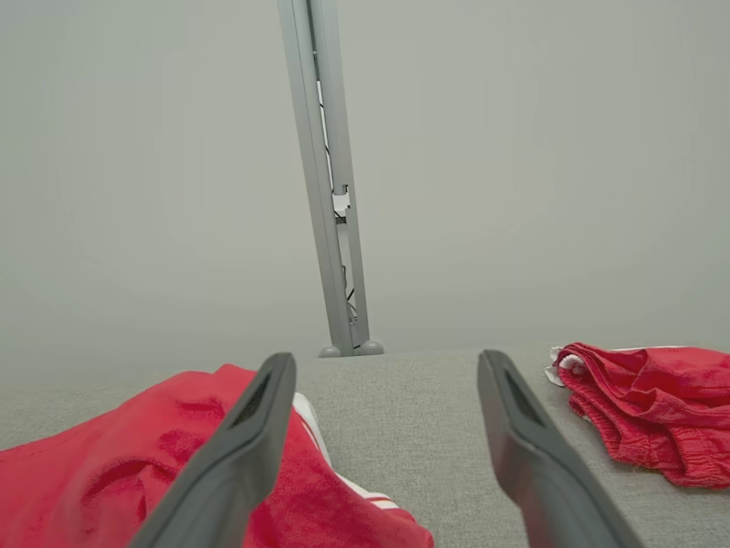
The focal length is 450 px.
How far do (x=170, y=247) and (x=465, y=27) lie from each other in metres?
0.526

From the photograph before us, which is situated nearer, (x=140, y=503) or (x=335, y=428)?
(x=140, y=503)

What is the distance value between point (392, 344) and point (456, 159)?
0.311 m

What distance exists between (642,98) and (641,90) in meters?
0.011

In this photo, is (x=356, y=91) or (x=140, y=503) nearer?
(x=140, y=503)

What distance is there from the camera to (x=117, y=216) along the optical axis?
0.711 meters

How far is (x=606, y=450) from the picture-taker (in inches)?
10.95

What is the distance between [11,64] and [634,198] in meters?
0.901

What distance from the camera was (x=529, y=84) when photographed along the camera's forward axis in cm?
63.4

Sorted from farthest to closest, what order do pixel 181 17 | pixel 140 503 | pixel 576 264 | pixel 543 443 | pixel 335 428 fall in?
pixel 576 264, pixel 181 17, pixel 335 428, pixel 140 503, pixel 543 443

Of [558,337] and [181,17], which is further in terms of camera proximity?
[558,337]

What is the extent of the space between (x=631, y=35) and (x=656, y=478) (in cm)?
58.7

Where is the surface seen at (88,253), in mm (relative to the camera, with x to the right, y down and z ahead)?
(-436, -31, 730)

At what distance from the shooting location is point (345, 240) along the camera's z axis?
2.355 ft

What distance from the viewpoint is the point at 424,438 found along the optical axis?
305 millimetres

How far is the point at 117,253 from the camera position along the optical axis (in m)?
0.728

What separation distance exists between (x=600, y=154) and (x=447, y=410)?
502mm

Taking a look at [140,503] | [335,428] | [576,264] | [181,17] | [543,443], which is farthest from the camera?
[576,264]

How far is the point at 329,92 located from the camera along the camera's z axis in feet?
2.150

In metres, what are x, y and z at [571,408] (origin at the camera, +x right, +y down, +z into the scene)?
(0.155, 0.101, 0.326)

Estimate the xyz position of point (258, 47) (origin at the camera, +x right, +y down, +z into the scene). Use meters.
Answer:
(-0.140, -0.297, 0.635)

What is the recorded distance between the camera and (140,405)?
21.2cm

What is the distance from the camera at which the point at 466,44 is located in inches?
24.63
